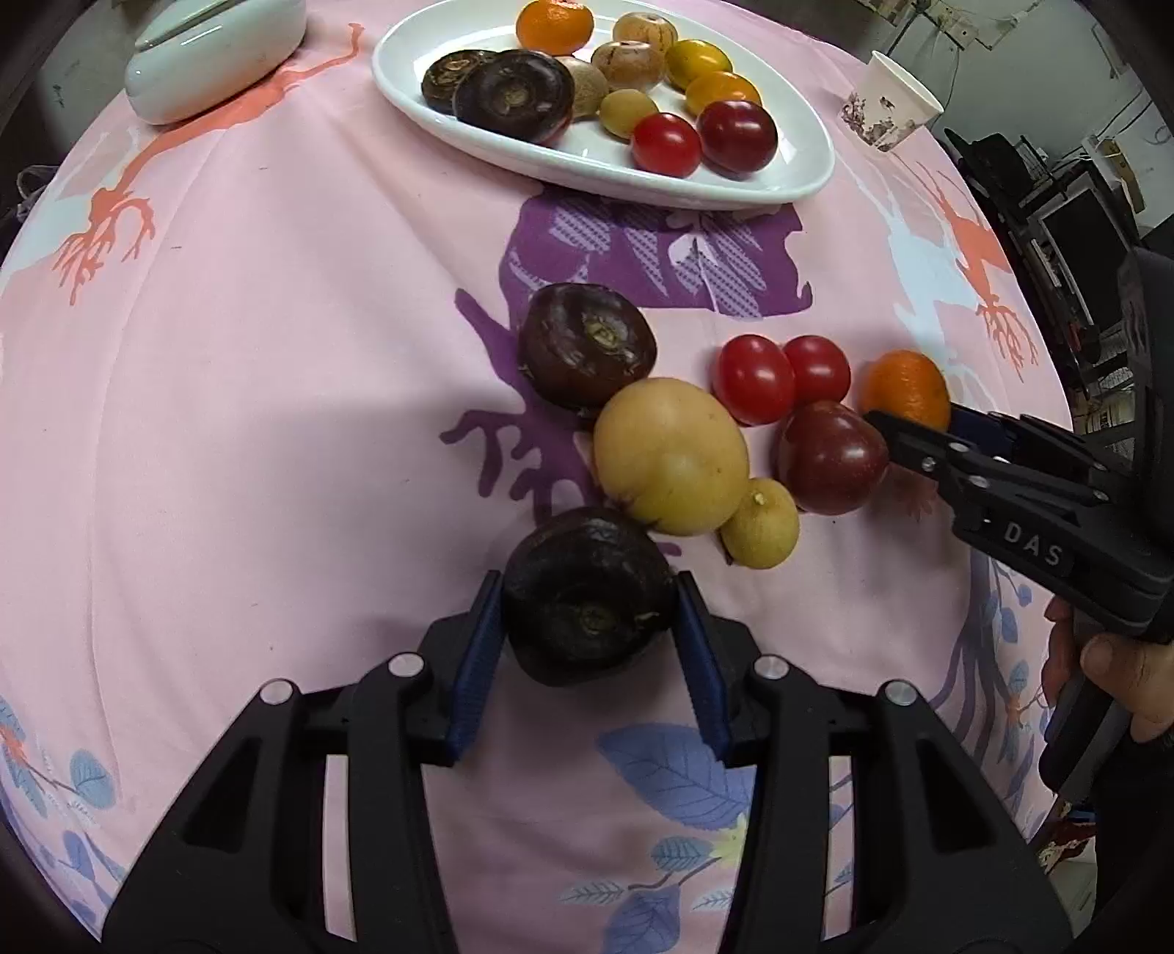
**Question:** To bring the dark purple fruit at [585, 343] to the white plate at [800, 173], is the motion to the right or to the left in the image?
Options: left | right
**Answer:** right

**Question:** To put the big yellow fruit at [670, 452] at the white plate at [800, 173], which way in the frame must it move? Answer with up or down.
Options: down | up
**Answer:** up

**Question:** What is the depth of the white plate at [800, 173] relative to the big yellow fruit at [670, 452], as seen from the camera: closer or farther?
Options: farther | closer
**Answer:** farther

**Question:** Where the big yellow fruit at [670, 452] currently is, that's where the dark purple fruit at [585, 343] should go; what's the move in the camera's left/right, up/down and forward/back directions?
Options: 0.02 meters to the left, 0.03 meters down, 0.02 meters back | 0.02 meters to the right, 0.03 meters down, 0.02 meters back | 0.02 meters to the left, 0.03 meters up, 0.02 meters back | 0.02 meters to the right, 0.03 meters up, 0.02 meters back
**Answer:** 0.02 meters to the right, 0.03 meters down, 0.02 meters back

